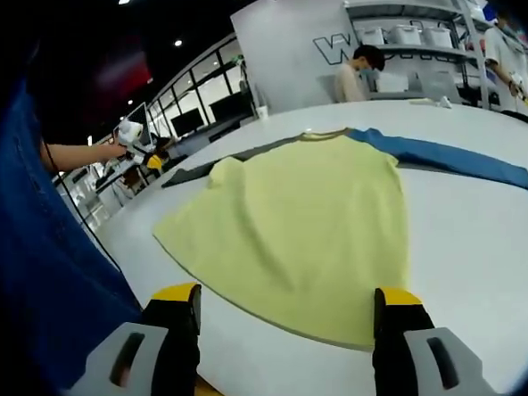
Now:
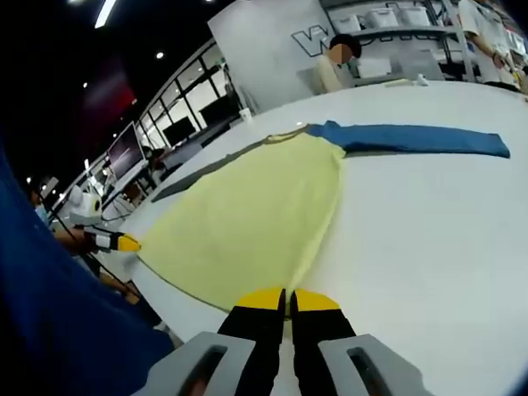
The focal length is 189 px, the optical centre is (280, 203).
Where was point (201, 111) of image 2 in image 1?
[211, 106]
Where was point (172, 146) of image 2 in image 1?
[178, 137]
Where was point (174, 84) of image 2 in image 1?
[187, 74]
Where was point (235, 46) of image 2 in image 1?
[256, 44]
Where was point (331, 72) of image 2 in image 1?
[353, 82]
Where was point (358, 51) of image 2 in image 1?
[382, 64]
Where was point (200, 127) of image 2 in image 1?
[208, 121]
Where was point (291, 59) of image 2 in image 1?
[310, 64]
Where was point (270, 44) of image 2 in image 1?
[291, 46]
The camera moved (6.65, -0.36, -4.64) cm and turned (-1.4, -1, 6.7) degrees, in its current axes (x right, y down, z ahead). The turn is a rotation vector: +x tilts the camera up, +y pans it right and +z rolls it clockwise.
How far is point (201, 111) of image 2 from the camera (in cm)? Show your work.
Match in image 1: (211, 106)
Lens distortion: too large to triangulate
Estimated depth ≈ 370.5 cm
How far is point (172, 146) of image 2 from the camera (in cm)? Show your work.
Match in image 1: (178, 137)
Lens distortion: too large to triangulate
Estimated depth ≈ 262.2 cm
